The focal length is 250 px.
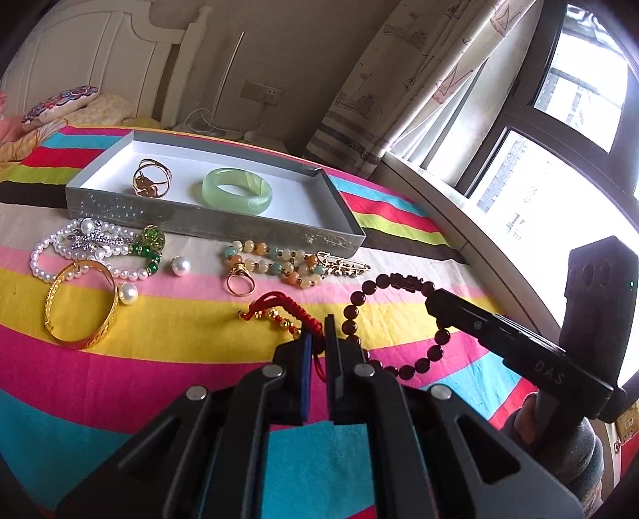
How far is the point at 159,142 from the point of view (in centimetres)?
24.8

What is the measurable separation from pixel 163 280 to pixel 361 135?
848mm

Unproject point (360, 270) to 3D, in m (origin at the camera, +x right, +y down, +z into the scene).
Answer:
(0.042, 0.007, 0.247)

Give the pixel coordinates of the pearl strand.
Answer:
[86, 250]

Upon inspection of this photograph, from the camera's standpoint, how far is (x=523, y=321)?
1.022 feet

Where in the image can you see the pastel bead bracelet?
(276, 262)

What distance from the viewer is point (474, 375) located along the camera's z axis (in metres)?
0.196

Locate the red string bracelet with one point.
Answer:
(280, 310)

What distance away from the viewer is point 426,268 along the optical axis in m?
0.326

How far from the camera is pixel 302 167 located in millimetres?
338

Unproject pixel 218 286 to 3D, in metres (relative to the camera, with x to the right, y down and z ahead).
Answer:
(-0.070, 0.017, 0.163)

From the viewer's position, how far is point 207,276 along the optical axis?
0.541 ft

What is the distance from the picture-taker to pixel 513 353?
0.292 ft

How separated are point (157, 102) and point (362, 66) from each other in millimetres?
855

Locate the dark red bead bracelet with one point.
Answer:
(393,319)

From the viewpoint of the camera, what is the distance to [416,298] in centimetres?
25.6

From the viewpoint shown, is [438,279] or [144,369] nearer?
[144,369]

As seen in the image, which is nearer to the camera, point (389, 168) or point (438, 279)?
point (438, 279)

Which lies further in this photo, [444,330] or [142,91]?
[142,91]

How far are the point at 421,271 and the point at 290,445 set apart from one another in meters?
0.272

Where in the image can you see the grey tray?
(224,224)

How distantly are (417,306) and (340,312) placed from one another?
10.4cm

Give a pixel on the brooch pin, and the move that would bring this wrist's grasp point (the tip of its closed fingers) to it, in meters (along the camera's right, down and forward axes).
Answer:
(344, 264), offset (0.025, -0.034, 0.108)
